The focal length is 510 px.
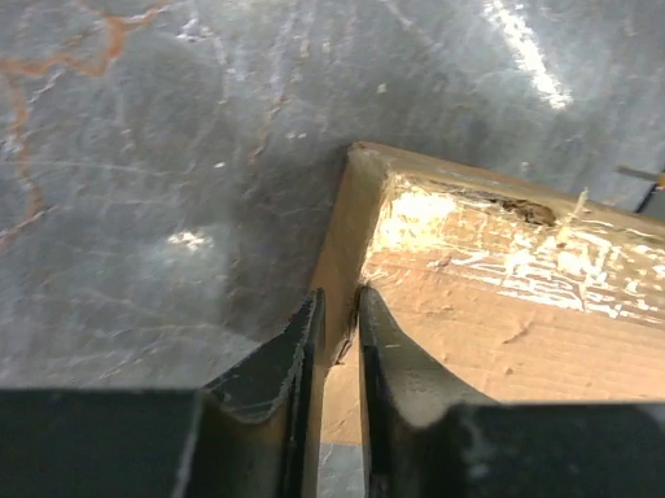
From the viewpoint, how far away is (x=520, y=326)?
0.525ft

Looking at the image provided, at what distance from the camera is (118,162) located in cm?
14.1

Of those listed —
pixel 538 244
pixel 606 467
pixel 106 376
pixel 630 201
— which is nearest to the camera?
pixel 606 467

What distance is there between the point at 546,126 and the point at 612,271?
0.103m

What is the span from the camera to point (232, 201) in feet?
0.539

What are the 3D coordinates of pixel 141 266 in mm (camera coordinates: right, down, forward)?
(-58, 5, 158)

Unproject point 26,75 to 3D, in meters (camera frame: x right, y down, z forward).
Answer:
(-0.073, -0.041, 0.121)

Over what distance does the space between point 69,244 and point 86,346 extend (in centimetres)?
3.6

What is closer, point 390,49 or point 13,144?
point 13,144

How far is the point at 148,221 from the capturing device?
0.501ft

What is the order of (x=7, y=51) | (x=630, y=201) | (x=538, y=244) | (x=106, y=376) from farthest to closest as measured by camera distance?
(x=630, y=201)
(x=106, y=376)
(x=538, y=244)
(x=7, y=51)

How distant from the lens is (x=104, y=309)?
0.157 meters

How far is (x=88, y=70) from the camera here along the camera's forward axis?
127 mm

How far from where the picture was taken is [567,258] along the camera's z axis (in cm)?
15.1

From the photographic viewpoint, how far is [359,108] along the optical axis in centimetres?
17.5

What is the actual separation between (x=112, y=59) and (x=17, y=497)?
0.401ft

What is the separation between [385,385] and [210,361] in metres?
0.121

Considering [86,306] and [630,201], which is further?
[630,201]

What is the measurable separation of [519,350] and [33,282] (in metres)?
0.147

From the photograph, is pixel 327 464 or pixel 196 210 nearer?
pixel 196 210

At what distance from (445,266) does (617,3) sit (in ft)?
0.558

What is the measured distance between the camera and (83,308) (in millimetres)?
154

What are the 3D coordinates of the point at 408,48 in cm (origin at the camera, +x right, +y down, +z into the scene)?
(2.7, -7.0, 17.5)
